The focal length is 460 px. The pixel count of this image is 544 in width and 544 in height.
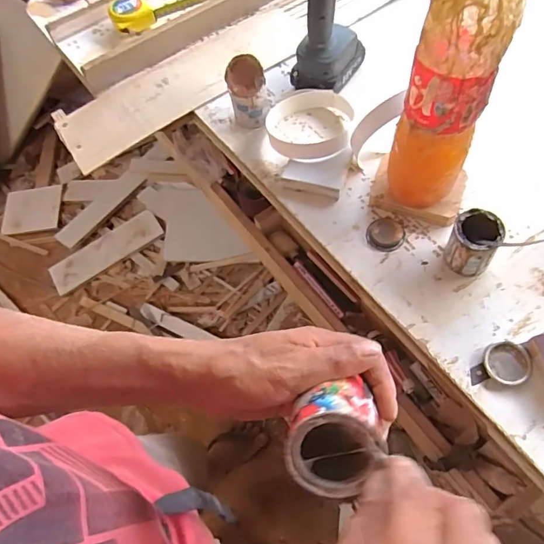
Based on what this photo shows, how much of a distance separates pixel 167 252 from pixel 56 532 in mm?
1282

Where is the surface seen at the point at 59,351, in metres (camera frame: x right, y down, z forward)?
(-0.135, 0.051, 0.298)

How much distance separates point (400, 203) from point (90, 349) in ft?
1.319

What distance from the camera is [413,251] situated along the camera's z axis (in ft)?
1.798

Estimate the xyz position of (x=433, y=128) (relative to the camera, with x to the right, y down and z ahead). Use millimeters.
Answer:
(159, -140, 445)

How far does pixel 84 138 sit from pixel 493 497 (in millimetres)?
764

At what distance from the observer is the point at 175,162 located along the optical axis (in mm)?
1610

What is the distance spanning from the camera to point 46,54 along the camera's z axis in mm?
1624

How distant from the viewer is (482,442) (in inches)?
24.12

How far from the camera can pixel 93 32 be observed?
2.622ft

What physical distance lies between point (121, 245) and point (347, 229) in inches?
44.80

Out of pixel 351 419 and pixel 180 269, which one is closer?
pixel 351 419

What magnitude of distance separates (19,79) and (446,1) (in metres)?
1.750

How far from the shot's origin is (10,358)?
0.296m

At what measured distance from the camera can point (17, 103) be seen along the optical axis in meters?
1.716

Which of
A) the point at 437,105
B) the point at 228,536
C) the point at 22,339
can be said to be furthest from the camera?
the point at 228,536

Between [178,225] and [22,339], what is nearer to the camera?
[22,339]

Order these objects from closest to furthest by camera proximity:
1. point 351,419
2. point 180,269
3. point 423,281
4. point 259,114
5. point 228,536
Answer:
point 351,419 → point 423,281 → point 259,114 → point 228,536 → point 180,269

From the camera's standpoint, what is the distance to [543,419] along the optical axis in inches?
17.25

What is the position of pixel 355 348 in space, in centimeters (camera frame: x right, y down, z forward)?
(5.1, 4.6, 27.6)

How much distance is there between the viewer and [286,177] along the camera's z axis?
0.613 metres

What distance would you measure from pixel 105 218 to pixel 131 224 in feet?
0.359

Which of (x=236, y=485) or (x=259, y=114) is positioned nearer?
(x=259, y=114)
